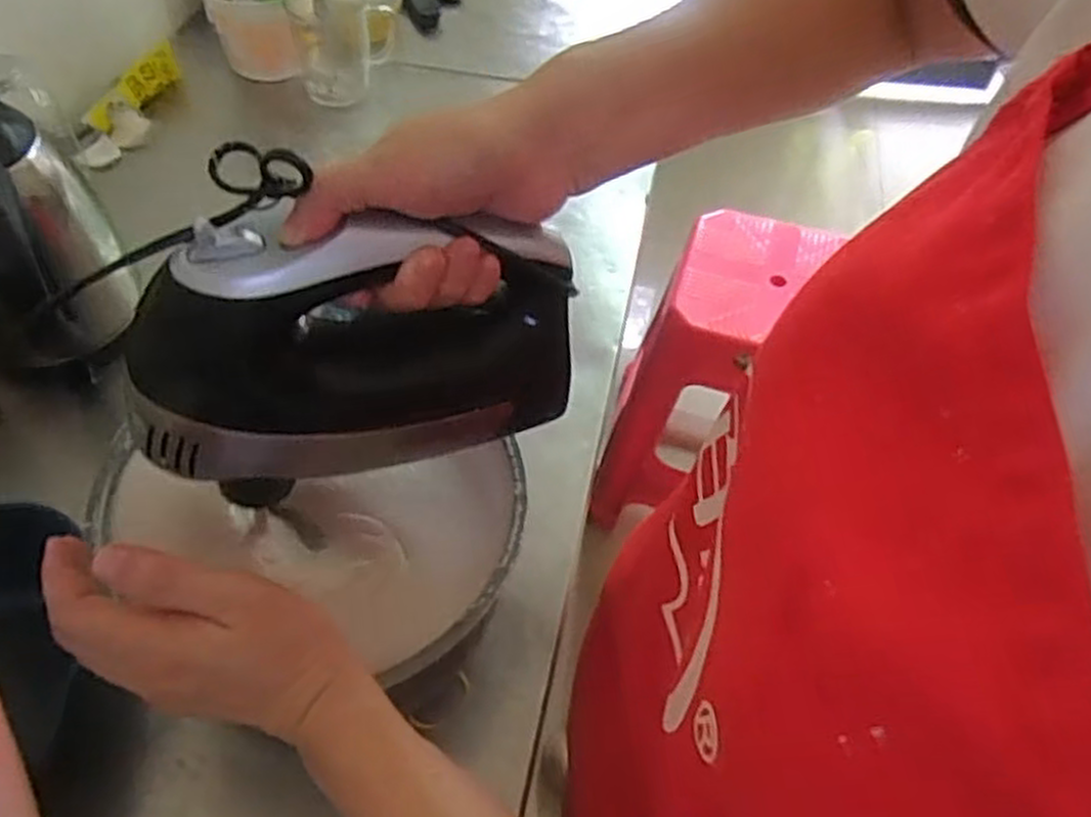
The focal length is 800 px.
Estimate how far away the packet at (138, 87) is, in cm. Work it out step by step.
Opposite edges: (84, 123), (175, 50)
Physical size ≈ 12.4 cm
Size in pixels = √((175 - 84)² + (123 - 50)²) = 117 px
Depth = focal length × physical size / size in pixels = 800 × 12.4 / 117 = 84.8 cm
